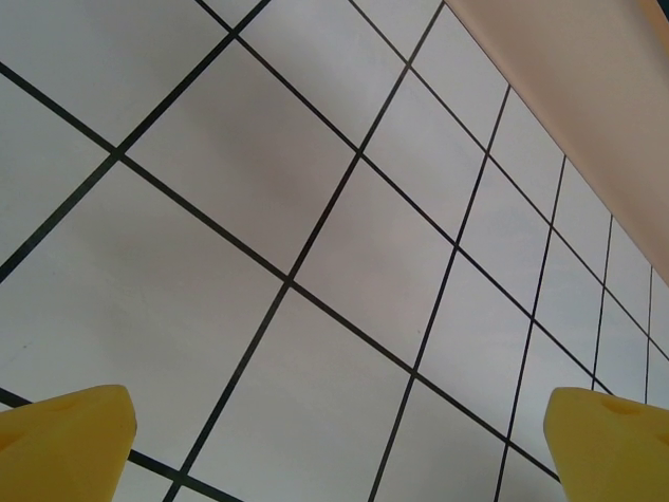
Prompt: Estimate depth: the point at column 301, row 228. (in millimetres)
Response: Around 231 millimetres.

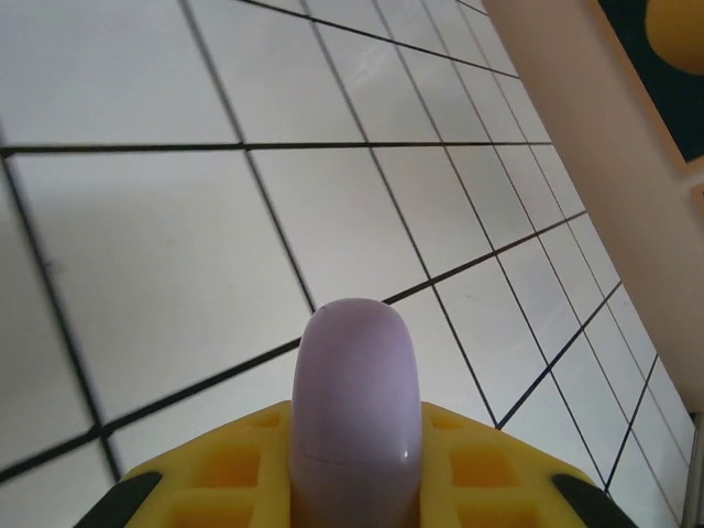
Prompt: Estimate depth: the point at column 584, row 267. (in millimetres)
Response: Around 482 millimetres.

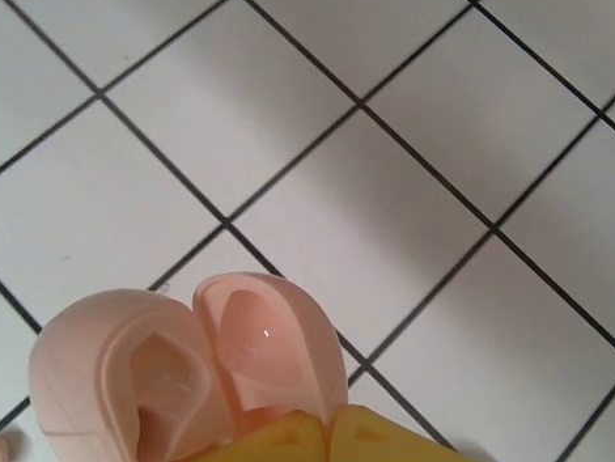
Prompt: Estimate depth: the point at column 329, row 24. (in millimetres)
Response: Around 302 millimetres.

